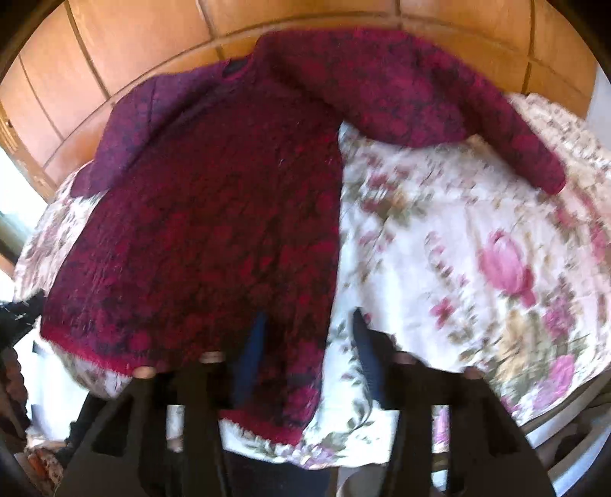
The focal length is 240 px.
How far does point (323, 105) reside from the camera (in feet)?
0.834

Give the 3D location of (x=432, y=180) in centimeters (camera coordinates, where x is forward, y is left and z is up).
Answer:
(19.1, -12.0, 7.0)

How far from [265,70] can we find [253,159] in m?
0.212

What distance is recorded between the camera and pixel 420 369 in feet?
0.236

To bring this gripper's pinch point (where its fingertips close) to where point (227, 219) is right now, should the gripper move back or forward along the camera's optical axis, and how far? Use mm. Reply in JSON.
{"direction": "forward", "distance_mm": 52}

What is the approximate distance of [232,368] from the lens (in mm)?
76

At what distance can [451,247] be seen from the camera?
15.2cm

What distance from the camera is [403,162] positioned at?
8.23 inches

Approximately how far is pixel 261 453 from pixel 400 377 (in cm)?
10.3

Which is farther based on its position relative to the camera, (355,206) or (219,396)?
(355,206)

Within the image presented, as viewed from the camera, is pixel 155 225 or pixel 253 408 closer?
pixel 253 408

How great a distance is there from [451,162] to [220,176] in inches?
9.55

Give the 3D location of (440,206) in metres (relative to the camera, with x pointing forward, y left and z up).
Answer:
(0.173, -0.114, 0.041)

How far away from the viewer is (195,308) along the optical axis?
146 millimetres

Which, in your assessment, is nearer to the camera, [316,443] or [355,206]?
[316,443]

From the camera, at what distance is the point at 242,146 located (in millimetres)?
227

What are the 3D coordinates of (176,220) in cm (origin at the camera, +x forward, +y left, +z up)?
(18.6, 11.7, 3.0)

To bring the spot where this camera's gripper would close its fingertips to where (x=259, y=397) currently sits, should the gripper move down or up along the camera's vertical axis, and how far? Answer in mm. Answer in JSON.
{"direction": "down", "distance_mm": 50}

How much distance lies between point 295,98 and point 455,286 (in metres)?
0.293

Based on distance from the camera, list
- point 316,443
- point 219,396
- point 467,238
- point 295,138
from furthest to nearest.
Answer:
point 295,138 → point 467,238 → point 316,443 → point 219,396

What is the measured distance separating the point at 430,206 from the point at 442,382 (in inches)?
5.92

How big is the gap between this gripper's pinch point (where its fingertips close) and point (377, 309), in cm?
4.5

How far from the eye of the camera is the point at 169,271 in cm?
16.1

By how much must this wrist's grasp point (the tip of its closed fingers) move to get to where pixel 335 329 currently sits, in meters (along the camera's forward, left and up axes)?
(0.007, -0.016, -0.009)

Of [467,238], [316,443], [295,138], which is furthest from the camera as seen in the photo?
[295,138]

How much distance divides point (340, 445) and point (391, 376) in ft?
0.237

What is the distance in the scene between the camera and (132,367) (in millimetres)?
125
